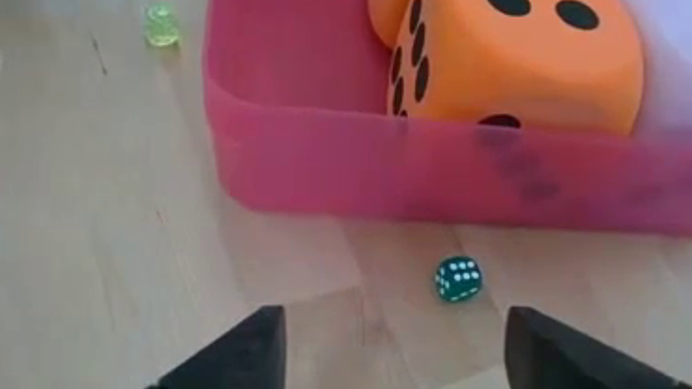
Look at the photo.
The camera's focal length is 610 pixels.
Please report the distance between the lens and the spot at pixel (x=685, y=201). I need it in millimetres. Return JSON. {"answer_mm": 254}
Guess how far the spot at pixel (x=40, y=171) is from the lens. I need it in millimetres. Return JSON. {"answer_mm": 237}
Check: the spot at pixel (x=75, y=202) nearer than 500 millimeters to camera? Return JSON. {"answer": true}
